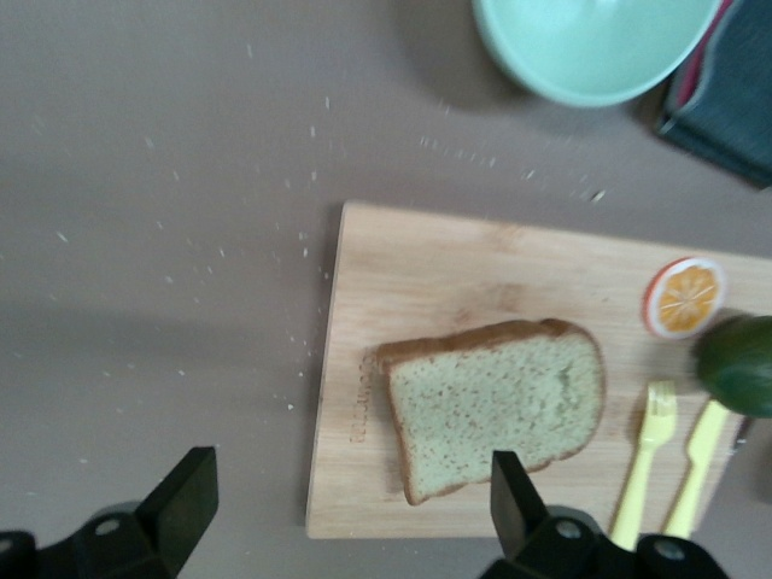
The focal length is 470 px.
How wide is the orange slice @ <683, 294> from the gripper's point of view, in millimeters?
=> Roughly 60 millimeters.
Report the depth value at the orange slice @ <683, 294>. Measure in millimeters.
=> It's roughly 305 millimeters from the lens.
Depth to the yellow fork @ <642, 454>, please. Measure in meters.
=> 0.345 meters or so.
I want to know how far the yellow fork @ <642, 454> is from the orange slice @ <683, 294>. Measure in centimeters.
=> approx 12.6 centimeters
